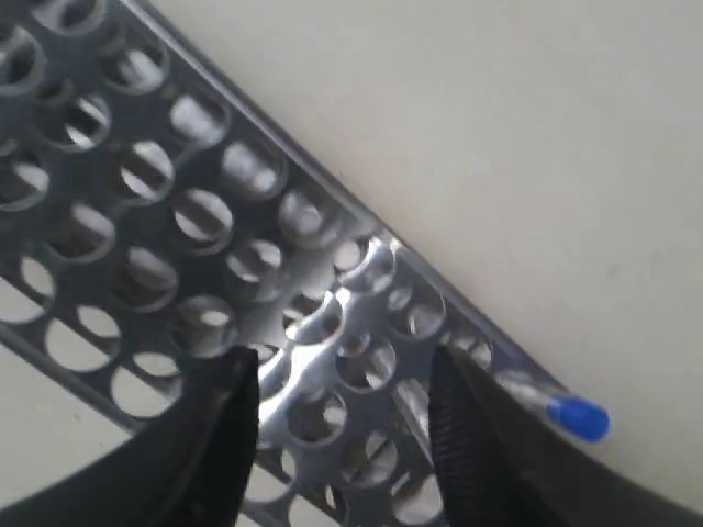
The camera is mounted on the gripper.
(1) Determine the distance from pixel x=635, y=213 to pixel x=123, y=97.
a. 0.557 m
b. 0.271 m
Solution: b
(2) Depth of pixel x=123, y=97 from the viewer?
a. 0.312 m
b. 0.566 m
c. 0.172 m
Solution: c
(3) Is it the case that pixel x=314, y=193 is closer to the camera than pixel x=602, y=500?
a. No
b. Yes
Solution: a
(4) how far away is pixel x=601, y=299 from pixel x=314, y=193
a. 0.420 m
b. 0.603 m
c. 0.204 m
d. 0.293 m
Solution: c
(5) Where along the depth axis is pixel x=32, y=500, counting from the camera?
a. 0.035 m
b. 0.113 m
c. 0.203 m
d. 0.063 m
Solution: d
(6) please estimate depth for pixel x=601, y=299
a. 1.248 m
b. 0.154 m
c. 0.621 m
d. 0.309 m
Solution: d
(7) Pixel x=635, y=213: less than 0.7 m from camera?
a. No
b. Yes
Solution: b
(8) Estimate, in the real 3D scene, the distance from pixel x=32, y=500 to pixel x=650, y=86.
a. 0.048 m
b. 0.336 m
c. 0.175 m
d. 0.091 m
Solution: b
